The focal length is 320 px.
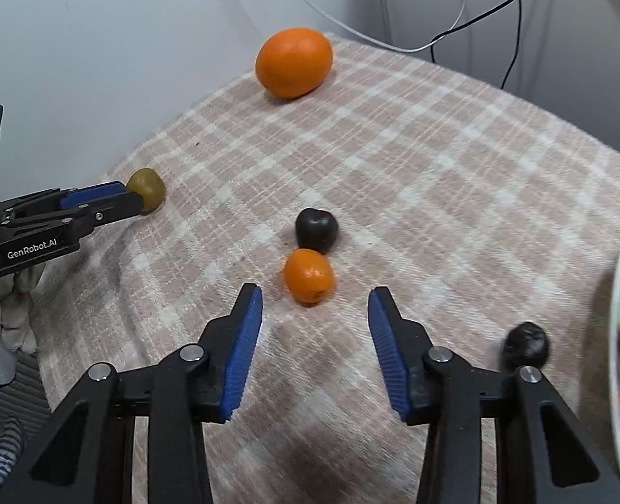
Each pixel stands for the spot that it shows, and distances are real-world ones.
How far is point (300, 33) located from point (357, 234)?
19.2 centimetres

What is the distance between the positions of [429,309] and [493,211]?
7.2 centimetres

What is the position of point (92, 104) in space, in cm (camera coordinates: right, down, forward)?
(-22.1, -14.1, 23.5)

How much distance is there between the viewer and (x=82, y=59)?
0.652 ft

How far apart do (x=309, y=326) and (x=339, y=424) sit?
0.051 metres

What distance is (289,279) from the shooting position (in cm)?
15.3

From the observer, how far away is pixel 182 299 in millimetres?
176

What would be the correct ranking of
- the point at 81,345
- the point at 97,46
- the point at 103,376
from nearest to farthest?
the point at 103,376, the point at 81,345, the point at 97,46

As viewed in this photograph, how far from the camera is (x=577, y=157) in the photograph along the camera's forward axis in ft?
0.525

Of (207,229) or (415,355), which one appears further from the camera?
(207,229)

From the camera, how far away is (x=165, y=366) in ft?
0.237

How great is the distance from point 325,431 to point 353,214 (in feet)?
0.390

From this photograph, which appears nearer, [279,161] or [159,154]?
[279,161]

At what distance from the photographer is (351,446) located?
0.117m

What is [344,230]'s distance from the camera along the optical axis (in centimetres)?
17.9

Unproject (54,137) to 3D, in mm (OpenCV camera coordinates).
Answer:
(-260, -105, 225)

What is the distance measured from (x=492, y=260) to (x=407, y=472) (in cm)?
11.2

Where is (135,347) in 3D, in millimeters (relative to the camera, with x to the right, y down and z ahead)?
(-104, 61, 164)

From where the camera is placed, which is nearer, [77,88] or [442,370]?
[442,370]

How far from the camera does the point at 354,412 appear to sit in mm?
125

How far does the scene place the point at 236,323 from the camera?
95 millimetres

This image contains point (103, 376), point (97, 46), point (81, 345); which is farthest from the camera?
point (97, 46)

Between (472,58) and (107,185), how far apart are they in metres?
0.474
